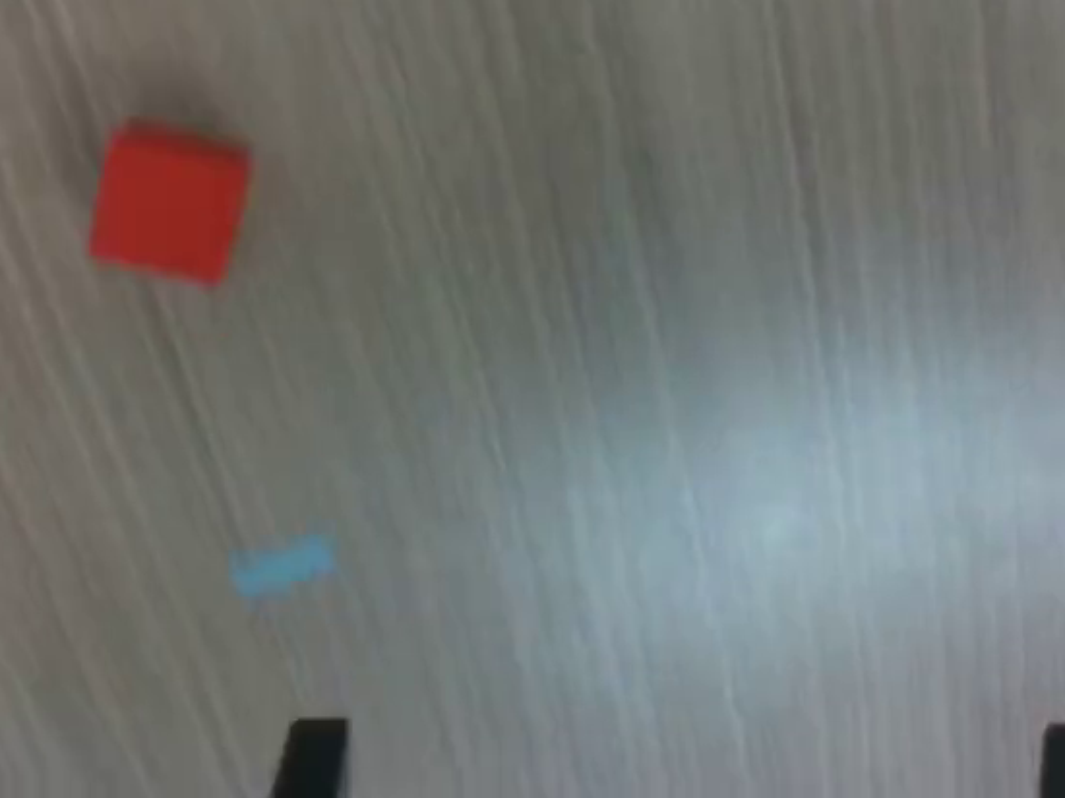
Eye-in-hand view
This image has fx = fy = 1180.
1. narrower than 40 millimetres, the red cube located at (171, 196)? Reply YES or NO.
YES
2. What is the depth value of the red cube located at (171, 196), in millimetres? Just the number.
222
